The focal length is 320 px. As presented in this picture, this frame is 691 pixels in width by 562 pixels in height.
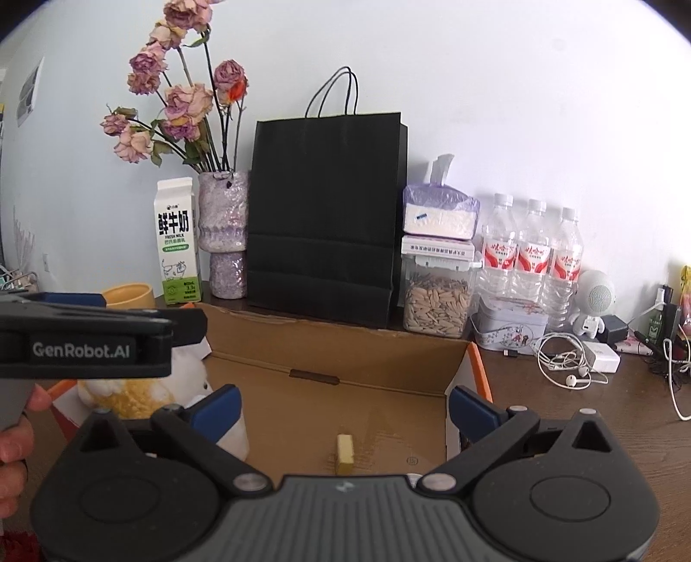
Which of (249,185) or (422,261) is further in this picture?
(249,185)

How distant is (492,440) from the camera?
0.071 metres

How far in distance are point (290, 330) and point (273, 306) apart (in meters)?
0.225

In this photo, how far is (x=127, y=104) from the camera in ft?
2.041

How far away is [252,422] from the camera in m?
0.286

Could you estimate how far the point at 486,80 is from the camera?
415 mm

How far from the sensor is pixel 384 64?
45.4 centimetres

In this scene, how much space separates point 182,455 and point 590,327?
0.617 metres

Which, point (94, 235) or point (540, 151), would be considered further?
point (94, 235)

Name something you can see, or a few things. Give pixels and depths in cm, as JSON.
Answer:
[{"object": "box floor", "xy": [342, 408], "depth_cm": 31.5}, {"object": "small yellow block", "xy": [344, 452], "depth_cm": 23.0}, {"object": "plush toy", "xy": [125, 391], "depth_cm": 20.2}]

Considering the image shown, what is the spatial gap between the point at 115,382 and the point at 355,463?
0.205 m

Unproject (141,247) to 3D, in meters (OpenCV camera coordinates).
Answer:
(-0.583, -0.182, 0.767)

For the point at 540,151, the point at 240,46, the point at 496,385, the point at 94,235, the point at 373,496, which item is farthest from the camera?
the point at 94,235

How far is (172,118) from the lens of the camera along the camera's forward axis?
38.4 cm

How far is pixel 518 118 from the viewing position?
42.4 cm

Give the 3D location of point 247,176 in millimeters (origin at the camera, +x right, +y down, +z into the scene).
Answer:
(-174, -237, 512)

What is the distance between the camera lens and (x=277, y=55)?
0.492m

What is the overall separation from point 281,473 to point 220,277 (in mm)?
440
